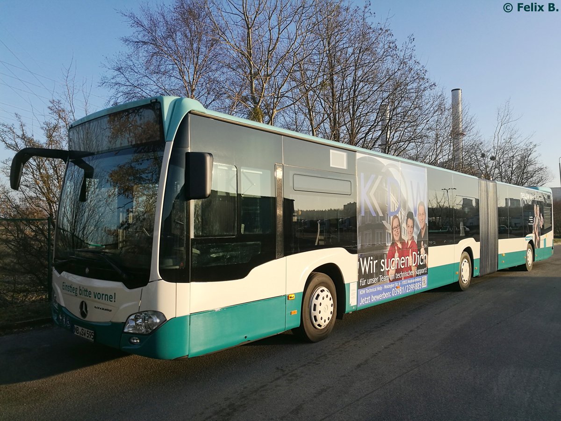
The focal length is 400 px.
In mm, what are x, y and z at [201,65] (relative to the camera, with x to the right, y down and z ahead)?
(-2999, -5494, 15125)

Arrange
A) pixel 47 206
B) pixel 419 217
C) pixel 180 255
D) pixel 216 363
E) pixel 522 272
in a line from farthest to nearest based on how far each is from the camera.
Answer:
pixel 522 272 → pixel 47 206 → pixel 419 217 → pixel 216 363 → pixel 180 255

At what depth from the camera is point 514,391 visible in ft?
13.8

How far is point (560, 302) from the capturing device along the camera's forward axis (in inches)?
346

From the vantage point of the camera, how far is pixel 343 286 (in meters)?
6.28

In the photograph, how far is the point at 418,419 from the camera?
11.7 ft

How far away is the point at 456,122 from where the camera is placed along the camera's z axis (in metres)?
20.3

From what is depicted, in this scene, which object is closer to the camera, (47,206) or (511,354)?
(511,354)

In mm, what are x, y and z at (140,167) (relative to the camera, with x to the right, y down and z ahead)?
(-1476, -457, 4227)

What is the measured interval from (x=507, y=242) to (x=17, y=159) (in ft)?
42.9

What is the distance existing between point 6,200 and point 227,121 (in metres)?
7.02

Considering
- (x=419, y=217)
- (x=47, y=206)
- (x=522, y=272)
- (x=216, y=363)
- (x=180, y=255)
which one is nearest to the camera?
(x=180, y=255)

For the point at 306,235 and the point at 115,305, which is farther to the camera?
the point at 306,235

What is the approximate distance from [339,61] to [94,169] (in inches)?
499

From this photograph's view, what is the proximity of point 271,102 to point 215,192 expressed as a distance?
11.5 meters

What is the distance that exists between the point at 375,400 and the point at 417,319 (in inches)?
147

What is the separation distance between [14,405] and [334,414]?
3.07 meters

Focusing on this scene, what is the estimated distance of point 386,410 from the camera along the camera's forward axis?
3742 millimetres

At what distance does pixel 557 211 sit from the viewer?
4438 centimetres

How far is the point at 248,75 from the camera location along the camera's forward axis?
1445cm

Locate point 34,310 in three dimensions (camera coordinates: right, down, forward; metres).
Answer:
(-4.45, 1.80, 7.22)

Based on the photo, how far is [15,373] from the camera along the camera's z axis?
467 cm

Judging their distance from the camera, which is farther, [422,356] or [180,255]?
[422,356]
